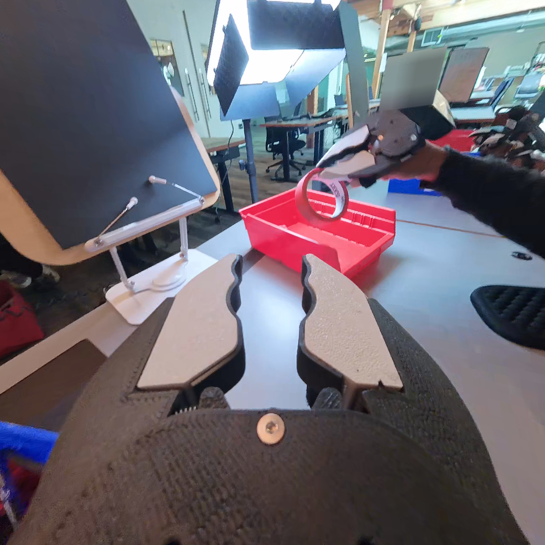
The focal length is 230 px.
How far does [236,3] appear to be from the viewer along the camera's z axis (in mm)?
355

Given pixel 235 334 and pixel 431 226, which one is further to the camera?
pixel 431 226

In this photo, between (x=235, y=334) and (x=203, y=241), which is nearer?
(x=235, y=334)

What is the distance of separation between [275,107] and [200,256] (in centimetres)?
48.1

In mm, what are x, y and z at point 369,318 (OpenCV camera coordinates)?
(36, 17, 84)

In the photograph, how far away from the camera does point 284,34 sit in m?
0.37

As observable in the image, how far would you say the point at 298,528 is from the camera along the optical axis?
38 mm

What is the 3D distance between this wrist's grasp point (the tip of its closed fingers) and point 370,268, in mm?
415

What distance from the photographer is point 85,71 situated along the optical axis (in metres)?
0.34

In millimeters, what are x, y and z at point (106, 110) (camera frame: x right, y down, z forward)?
(-258, -252, 356)

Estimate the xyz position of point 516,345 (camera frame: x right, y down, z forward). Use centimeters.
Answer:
(35.2, 10.5, 33.0)

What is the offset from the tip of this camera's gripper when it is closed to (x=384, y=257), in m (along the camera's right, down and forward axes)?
(0.259, -0.024, 0.382)

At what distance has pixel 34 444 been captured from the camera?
0.648ft

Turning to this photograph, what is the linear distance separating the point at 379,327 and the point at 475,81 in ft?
8.97

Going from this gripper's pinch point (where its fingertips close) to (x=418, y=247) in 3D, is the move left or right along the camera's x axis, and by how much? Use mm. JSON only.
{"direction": "right", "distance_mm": 350}

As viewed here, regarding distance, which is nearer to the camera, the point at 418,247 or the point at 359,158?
the point at 359,158

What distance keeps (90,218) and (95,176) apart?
0.06 metres

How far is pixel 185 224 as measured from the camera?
1.603ft

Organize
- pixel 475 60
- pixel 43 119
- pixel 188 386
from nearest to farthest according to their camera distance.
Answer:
pixel 188 386 → pixel 43 119 → pixel 475 60

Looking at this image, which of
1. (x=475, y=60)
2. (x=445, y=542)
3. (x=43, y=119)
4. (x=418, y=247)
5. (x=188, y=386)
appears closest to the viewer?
(x=445, y=542)

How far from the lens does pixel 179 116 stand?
17.19 inches

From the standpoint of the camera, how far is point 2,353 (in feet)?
4.03

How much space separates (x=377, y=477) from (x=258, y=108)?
2.551ft

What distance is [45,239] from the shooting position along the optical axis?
30.7 cm

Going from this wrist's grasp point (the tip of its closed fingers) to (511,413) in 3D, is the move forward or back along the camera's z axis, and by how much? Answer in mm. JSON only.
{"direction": "forward", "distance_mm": 120}

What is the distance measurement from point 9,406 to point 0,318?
1.27 metres

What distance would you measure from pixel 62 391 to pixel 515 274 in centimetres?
79.9
